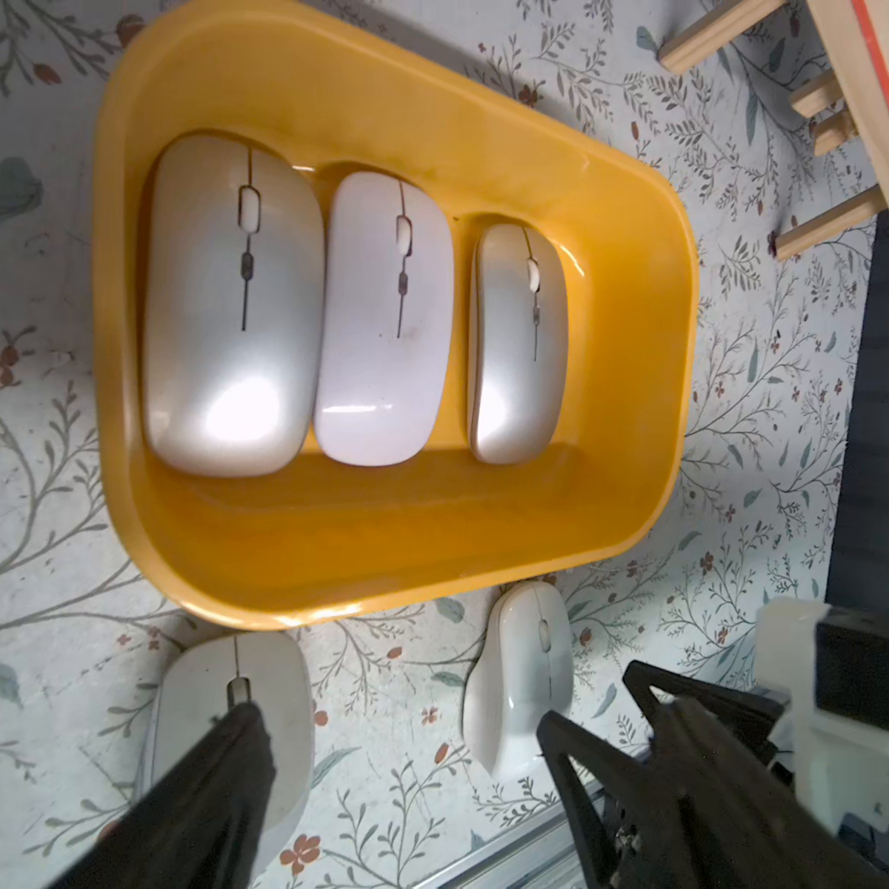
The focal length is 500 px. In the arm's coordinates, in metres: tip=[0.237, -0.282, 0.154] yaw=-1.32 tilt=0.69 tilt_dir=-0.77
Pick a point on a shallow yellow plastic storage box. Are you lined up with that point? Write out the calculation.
Shallow yellow plastic storage box: at (318, 541)
Going straight down, the gripper lands at: (315, 587)
Gap right in the picture ≈ 0.012 m
Gap up in the picture ≈ 0.004 m
Picture right, in the arm's axes = (cos(yaw), sin(yaw)) = (cos(-1.32), sin(-1.32)) = (0.248, -0.969)
Picture up, in the arm's axes = (-sin(yaw), cos(yaw)) = (0.969, 0.248)
Move = gap right × picture right + gap up × picture up = 0.012 × (0.248, -0.969) + 0.004 × (0.969, 0.248) = (0.007, -0.011) m
Goal = tip + move = (0.237, -0.282) + (0.007, -0.011) = (0.244, -0.293) m
Distance to move = √(0.007² + (-0.011)²) = 0.013 m
Lined up (within 0.02 m)? 0.013 < 0.02, so yes
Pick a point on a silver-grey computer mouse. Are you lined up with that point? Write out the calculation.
Silver-grey computer mouse: at (233, 310)
Going straight down, the gripper lands at: (315, 587)
Gap right in the picture ≈ -0.014 m
Gap up in the picture ≈ 0.082 m
Picture right, in the arm's axes = (cos(yaw), sin(yaw)) = (cos(-1.32), sin(-1.32)) = (0.248, -0.969)
Picture up, in the arm's axes = (-sin(yaw), cos(yaw)) = (0.969, 0.248)
Move = gap right × picture right + gap up × picture up = -0.014 × (0.248, -0.969) + 0.082 × (0.969, 0.248) = (0.076, 0.034) m
Goal = tip + move = (0.237, -0.282) + (0.076, 0.034) = (0.313, -0.248) m
Distance to move = √(0.076² + 0.034²) = 0.083 m
Lined up (within 0.02 m)? 0.083 ≥ 0.02, so no
